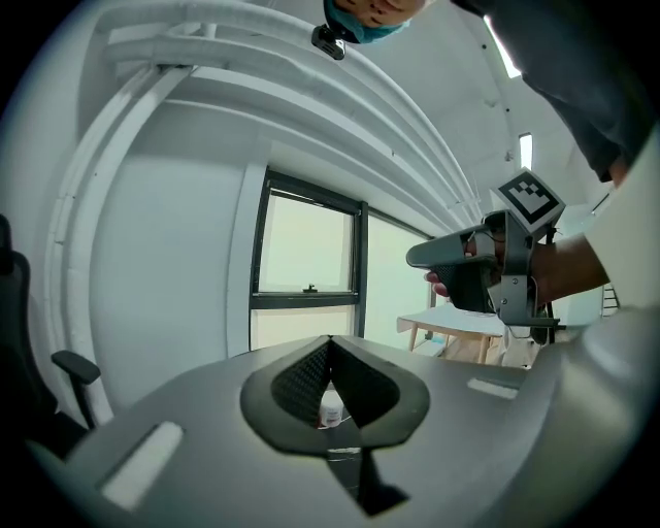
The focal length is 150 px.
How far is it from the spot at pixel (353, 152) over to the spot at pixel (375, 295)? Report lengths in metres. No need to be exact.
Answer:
1.31
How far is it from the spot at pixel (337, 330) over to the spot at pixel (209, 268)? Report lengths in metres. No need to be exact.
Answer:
1.08
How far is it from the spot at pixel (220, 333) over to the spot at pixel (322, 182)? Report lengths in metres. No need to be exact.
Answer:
1.18
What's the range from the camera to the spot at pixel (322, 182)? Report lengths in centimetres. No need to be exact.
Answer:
114
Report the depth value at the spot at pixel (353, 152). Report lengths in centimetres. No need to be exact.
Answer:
102
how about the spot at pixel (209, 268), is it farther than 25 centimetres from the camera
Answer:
yes
